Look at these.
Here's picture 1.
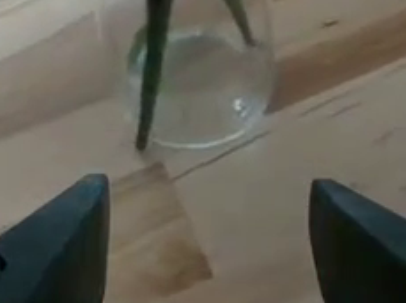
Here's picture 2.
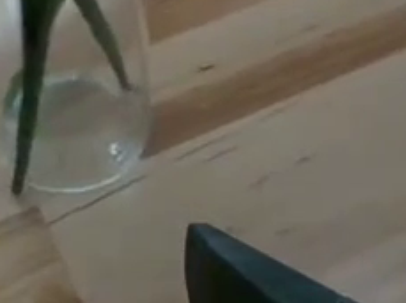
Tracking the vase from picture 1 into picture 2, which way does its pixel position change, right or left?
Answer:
left
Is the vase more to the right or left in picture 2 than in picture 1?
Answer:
left
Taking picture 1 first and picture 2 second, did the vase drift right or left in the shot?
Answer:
left
